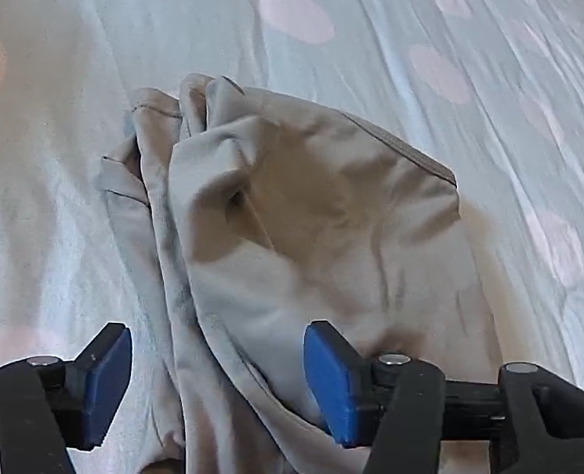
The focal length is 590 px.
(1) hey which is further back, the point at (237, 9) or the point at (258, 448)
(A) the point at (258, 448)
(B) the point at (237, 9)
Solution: B
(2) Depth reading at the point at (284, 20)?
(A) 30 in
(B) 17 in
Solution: B
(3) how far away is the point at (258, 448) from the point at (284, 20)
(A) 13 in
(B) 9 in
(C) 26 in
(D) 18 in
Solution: A
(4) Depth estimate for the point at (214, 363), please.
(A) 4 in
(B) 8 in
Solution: B
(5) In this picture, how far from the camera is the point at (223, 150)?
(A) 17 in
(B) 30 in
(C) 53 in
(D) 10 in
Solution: D
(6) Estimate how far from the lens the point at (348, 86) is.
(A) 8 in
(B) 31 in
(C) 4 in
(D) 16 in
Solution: D
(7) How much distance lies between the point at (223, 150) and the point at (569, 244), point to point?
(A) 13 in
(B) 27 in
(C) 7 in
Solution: A
